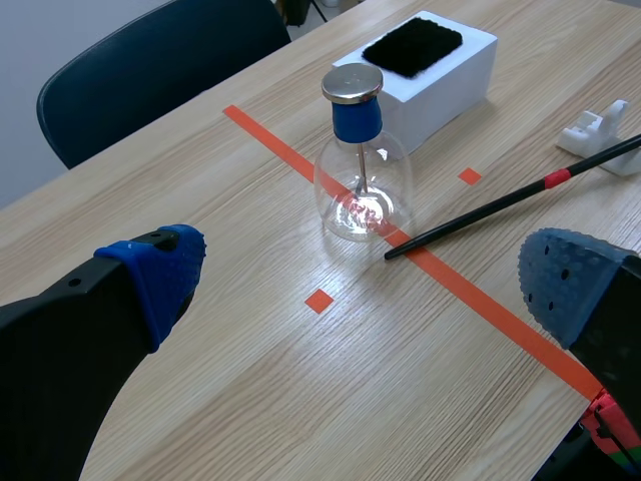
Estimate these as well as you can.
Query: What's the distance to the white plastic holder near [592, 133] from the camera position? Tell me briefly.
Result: Its depth is about 0.409 meters.
